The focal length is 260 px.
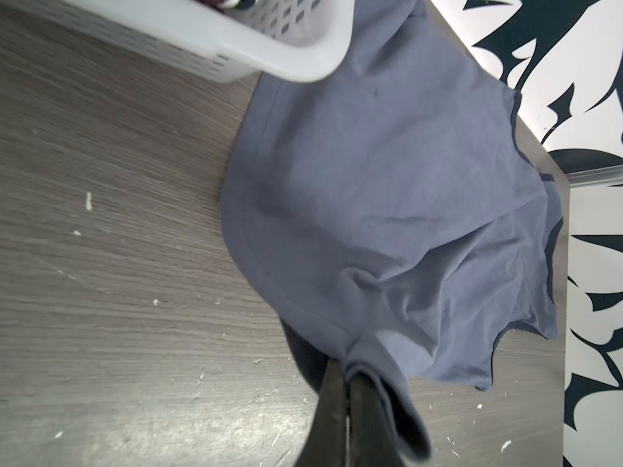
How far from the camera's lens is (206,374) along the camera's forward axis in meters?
0.197

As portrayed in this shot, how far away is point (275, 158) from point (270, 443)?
0.213 m

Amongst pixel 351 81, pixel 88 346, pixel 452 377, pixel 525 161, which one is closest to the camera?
pixel 88 346

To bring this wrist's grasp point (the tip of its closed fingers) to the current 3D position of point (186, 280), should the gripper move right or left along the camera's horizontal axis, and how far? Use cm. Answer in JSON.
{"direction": "left", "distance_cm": 9.5}

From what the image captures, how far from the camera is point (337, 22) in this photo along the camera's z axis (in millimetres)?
128

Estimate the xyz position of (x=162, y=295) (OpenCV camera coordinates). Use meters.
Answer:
(-0.095, 0.037, 0.186)

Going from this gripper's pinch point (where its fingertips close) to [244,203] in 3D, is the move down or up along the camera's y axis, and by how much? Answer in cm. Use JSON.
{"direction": "up", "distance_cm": 7.0}

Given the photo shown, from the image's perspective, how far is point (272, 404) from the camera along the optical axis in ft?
0.716

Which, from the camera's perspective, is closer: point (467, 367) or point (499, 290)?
point (467, 367)

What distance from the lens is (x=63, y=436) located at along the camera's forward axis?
164 millimetres

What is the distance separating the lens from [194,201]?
0.641 ft

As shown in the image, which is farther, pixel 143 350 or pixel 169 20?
pixel 143 350

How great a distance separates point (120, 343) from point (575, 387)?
0.879 metres

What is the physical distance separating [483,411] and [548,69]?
1.804 ft

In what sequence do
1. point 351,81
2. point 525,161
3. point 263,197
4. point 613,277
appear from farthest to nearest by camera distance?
point 613,277
point 525,161
point 351,81
point 263,197

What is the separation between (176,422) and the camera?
0.188 meters

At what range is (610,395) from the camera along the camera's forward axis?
19.86 inches

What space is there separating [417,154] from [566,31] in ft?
1.120

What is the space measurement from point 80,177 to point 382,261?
0.241 metres

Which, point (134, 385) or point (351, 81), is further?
point (351, 81)

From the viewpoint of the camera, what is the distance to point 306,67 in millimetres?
121

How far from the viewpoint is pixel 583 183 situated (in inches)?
24.22

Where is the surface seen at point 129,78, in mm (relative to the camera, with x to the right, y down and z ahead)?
(-114, -93, 179)

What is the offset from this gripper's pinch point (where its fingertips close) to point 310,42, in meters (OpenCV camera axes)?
(-0.011, -0.137, 0.033)

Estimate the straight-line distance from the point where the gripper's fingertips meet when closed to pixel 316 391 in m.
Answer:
0.095

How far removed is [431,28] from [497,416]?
53.5cm

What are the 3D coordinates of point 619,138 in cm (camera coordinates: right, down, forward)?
(68.3, -19.6, 48.7)
